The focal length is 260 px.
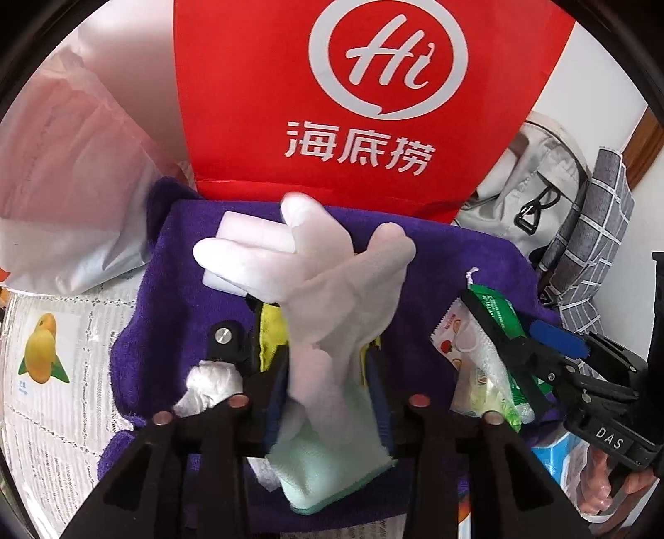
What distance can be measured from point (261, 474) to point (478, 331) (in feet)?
0.589

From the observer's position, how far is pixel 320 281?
10.6cm

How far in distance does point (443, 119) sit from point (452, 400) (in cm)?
19.3

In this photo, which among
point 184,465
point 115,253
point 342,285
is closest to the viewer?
point 184,465

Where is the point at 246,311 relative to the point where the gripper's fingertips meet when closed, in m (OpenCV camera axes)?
(-0.056, -0.019, 0.039)

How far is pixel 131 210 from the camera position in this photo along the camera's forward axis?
0.436 feet

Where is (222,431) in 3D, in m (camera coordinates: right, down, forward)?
(-0.031, 0.043, 0.063)

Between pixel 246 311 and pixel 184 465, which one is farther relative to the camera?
pixel 246 311

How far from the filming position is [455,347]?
17.3 cm

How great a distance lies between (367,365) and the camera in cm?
10.8

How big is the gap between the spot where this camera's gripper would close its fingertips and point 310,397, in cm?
3.8

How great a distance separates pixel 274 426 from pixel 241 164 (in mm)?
151

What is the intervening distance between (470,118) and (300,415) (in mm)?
192

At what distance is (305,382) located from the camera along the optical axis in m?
0.095

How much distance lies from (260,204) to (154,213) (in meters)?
0.082

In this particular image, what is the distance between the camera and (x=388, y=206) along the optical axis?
7.46 inches

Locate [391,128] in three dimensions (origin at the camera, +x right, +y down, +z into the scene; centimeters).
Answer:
(3.8, -9.6, 12.9)

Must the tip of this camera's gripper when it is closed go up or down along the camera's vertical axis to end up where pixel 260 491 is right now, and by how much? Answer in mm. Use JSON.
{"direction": "down", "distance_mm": 90}

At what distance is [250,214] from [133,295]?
0.113 metres

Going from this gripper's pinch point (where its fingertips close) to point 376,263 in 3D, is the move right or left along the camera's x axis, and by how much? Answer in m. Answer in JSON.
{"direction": "right", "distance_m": 0.022}

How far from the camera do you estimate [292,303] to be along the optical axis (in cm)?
10.5

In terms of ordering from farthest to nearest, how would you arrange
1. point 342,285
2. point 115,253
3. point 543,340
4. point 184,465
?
point 543,340 > point 115,253 > point 342,285 > point 184,465

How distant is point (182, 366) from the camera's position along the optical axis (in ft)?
0.451

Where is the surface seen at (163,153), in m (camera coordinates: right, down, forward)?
(-0.123, -0.101, 0.142)

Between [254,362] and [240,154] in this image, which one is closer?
[254,362]

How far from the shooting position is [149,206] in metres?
0.146

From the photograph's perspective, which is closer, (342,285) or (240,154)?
(342,285)
